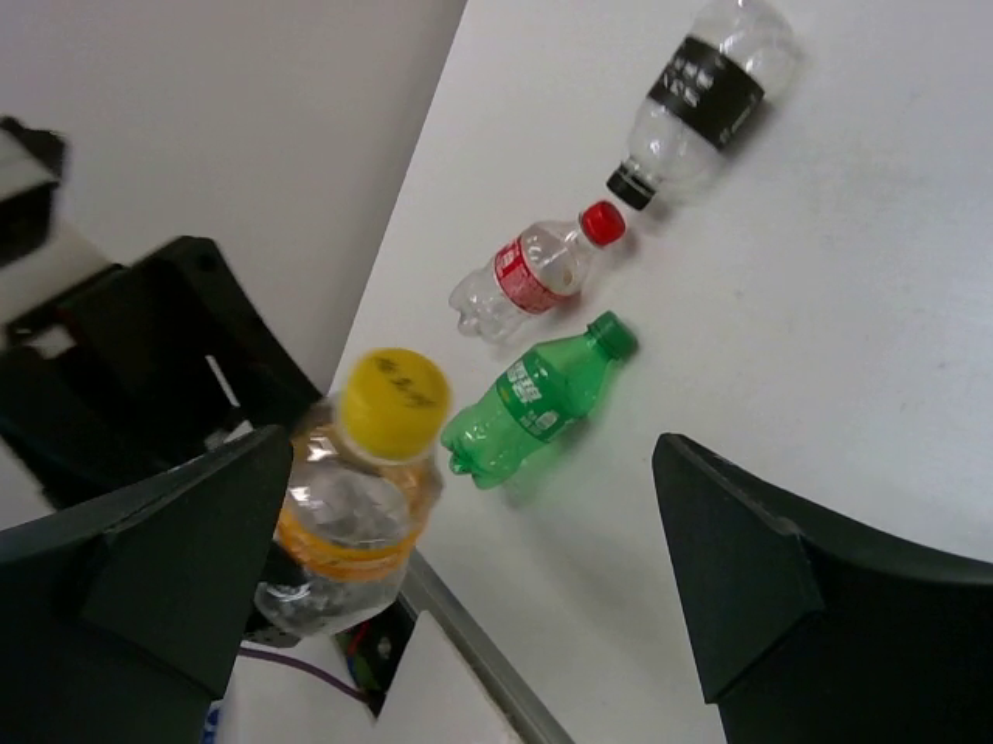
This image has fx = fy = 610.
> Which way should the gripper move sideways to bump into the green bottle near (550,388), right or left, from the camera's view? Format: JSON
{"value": "right"}
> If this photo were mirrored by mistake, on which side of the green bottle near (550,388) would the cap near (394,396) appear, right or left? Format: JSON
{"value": "right"}
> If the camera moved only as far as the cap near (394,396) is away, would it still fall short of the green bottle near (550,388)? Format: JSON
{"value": "yes"}
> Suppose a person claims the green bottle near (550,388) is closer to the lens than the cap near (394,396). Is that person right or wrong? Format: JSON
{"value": "wrong"}
